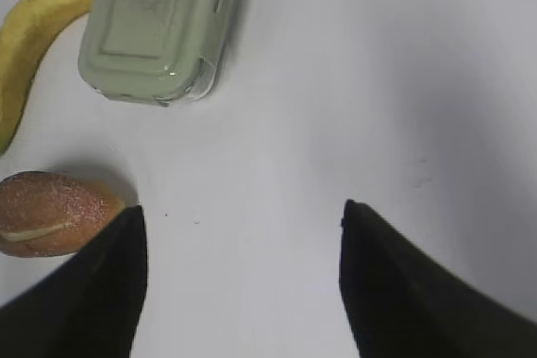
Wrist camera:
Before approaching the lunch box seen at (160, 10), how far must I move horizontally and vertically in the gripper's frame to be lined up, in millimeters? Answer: 51 mm to the left and 23 mm up
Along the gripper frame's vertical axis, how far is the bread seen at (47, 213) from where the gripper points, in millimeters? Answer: 104 mm down
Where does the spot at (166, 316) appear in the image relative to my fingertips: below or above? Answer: below
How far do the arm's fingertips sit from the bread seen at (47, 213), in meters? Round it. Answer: 0.24 m
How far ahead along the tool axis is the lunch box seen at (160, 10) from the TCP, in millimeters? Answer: 226 mm
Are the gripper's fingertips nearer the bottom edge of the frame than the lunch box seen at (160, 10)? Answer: yes
